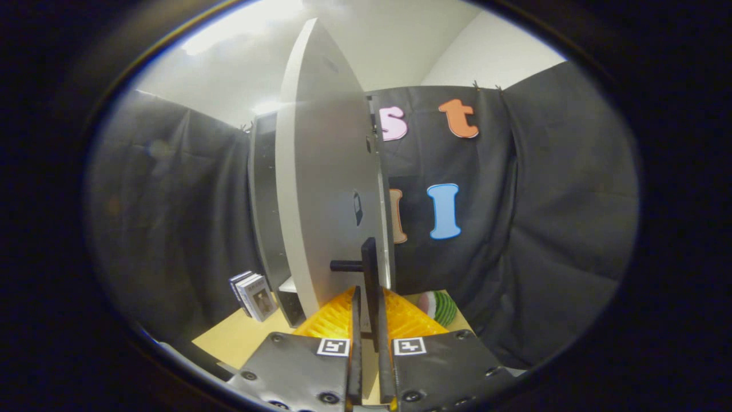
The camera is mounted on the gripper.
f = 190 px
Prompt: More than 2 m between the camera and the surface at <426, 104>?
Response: no

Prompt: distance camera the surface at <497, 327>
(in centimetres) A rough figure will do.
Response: 75

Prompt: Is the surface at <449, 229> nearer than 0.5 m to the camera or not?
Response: no

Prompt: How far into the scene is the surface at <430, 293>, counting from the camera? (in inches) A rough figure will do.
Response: 29

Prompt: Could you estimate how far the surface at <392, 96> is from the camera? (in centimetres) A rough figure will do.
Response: 79

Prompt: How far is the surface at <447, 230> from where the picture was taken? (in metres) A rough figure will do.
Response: 0.86

